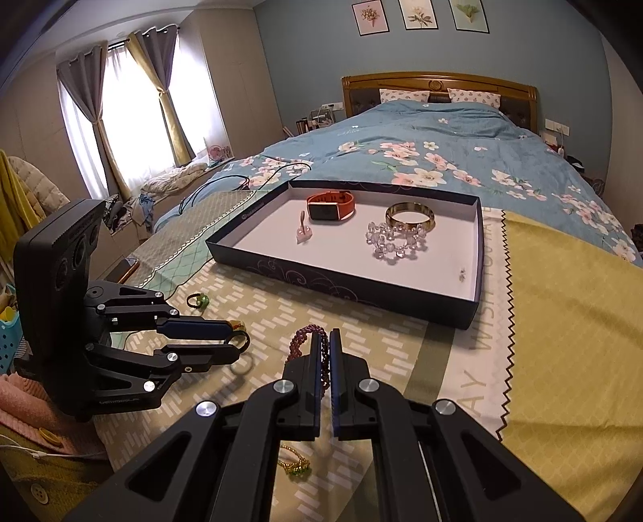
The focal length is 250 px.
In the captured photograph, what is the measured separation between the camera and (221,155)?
2.22 m

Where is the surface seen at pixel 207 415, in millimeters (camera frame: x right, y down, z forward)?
(-35, 41, 60)

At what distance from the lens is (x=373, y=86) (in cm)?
168.8

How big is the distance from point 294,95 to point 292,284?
2896mm

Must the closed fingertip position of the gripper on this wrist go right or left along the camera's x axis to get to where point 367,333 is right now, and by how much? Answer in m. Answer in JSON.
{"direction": "right", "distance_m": 0.033}

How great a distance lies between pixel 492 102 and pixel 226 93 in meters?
2.41

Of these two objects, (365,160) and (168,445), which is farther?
(365,160)

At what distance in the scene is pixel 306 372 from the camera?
0.294 ft

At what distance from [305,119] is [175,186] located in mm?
1520

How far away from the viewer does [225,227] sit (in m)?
0.30

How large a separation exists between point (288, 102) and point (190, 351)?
10.024 ft

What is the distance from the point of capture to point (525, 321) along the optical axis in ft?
0.49

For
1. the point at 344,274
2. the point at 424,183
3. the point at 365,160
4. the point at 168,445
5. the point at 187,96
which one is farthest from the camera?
the point at 187,96

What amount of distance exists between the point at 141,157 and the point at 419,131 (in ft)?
7.92

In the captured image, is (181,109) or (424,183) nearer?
(424,183)

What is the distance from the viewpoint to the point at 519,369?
0.410 ft

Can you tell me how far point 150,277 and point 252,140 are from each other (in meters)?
2.58

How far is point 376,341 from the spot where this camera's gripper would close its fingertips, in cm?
6.1

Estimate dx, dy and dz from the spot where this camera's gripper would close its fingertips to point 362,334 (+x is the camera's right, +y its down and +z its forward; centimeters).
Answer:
(2.9, 0.6, 5.3)

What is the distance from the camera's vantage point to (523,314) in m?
0.16

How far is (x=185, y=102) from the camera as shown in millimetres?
1781

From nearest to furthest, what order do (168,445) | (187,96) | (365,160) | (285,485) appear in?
(168,445)
(285,485)
(365,160)
(187,96)

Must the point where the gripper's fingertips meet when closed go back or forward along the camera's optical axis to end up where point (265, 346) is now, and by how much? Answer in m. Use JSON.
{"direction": "forward", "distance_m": 0.060}

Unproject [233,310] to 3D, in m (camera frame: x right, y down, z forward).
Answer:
(-0.086, 0.031, 0.226)

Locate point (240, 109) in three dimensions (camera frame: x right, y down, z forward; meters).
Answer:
(-0.869, -1.780, 2.049)

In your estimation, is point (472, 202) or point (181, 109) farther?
point (181, 109)

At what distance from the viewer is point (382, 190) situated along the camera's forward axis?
1.037 ft
